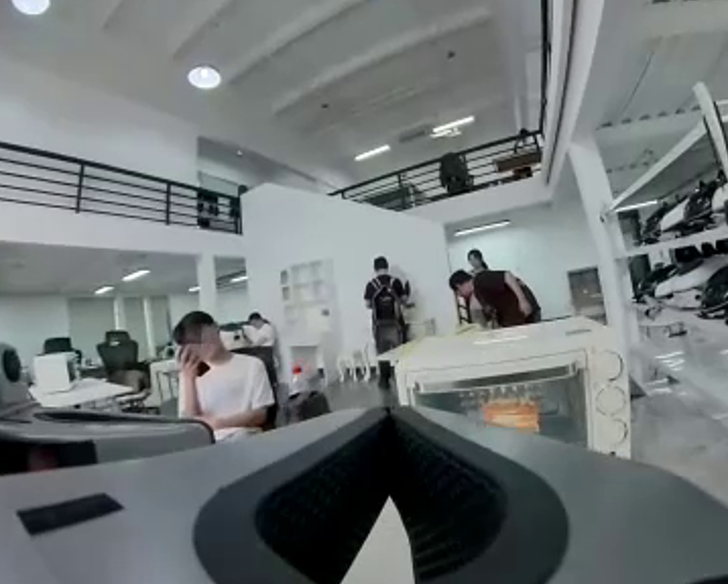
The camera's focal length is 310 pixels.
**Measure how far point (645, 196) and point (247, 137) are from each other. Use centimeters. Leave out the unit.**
597

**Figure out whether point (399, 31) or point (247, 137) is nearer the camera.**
point (399, 31)

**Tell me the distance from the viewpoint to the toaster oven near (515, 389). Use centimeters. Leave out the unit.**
52

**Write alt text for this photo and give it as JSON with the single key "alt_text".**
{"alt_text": "Gripper's-eye view of a white toaster oven in a bright, high-ceilinged workspace with several people in the background"}

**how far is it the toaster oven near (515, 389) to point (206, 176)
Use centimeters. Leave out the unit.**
587

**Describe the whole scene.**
The gripper's dark jaws fill the bottom of the view, with a white toaster oven just beyond them that has something orange inside. Behind it is a bright, high-ceilinged workspace with white walls, office chairs and an upper level with black railings. Several people are around, including a seated person in a white T-shirt with a hand to their face and someone standing with a backpack.

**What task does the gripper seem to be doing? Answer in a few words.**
Possibly using the toaster oven

